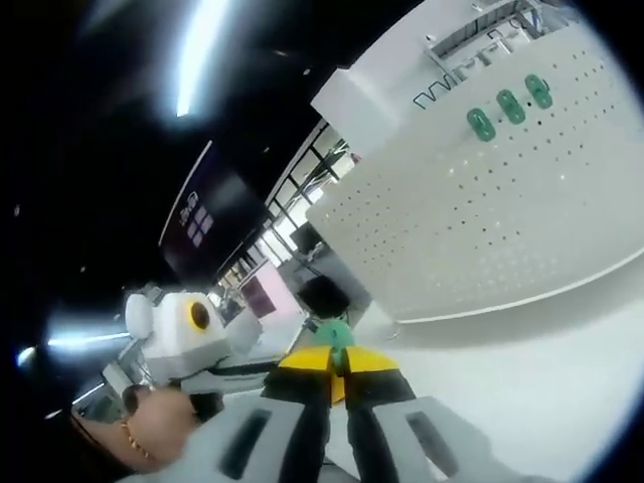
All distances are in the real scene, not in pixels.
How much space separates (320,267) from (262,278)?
6.541ft

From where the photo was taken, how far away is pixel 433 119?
0.224 m

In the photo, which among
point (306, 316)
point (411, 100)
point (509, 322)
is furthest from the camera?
point (411, 100)

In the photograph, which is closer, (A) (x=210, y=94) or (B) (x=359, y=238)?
(B) (x=359, y=238)

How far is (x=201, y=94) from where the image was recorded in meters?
1.404

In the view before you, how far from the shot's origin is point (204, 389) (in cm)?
10.0

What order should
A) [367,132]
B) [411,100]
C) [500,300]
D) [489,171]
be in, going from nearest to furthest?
[489,171], [500,300], [411,100], [367,132]

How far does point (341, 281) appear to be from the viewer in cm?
265.8

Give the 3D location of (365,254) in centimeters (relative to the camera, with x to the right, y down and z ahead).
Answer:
(6.5, 1.6, 45.1)

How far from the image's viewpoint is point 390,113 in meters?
2.260

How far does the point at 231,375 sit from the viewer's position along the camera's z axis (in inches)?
4.97

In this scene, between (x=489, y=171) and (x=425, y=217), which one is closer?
(x=489, y=171)

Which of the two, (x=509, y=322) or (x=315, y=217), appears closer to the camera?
(x=509, y=322)

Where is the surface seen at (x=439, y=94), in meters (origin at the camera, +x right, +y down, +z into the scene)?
(1.256, -1.844, 1.849)

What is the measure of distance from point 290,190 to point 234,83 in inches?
136.50

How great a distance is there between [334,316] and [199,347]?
9.067 feet

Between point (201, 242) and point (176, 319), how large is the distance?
0.677 meters

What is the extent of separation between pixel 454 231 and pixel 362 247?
0.641 ft

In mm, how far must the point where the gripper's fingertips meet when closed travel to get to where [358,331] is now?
555

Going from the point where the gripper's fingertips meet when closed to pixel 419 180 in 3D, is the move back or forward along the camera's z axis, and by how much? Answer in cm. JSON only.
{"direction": "forward", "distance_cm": 16.3}

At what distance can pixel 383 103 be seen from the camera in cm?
222.6

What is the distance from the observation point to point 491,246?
271mm

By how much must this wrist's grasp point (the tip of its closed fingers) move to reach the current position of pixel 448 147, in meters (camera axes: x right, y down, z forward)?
(0.141, -0.189, 0.108)

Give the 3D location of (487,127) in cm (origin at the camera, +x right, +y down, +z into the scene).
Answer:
(19.2, -15.1, 18.5)

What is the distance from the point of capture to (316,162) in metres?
4.176

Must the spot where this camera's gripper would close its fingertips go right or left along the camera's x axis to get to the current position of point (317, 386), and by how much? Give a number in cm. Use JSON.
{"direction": "left", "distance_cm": 1.8}

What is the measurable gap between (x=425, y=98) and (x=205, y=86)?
247.3 centimetres
